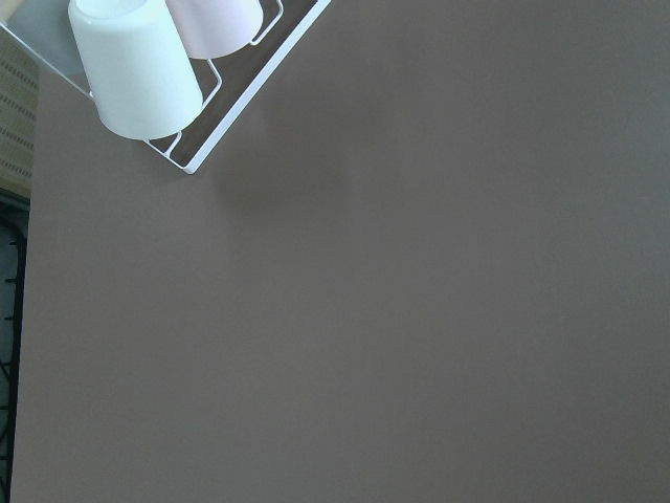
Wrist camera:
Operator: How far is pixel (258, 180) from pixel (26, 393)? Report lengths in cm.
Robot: ~28.2 centimeters.
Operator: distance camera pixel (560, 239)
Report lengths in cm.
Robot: ~39.4 centimeters.
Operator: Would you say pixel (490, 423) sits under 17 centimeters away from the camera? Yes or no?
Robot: No.
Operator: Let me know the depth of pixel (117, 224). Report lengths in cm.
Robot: ~45.6 centimeters.
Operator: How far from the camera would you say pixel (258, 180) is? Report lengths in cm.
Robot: ~44.4 centimeters.
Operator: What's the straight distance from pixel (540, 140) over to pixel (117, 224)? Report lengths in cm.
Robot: ~38.7 centimeters.
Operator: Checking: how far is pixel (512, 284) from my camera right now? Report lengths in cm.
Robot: ~39.2 centimeters.
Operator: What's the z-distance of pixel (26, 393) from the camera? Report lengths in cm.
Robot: ~43.5 centimeters.
